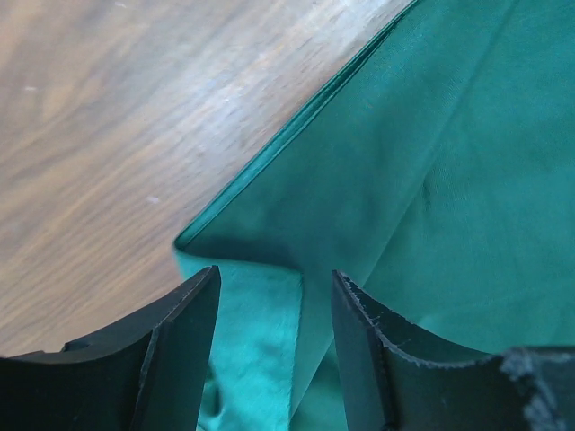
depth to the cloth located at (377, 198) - 7 inches.
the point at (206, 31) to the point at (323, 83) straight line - 2 inches.
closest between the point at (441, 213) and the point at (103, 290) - The point at (441, 213).
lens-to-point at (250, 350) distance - 8 inches.
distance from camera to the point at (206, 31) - 6 inches.
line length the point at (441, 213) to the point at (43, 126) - 8 inches.
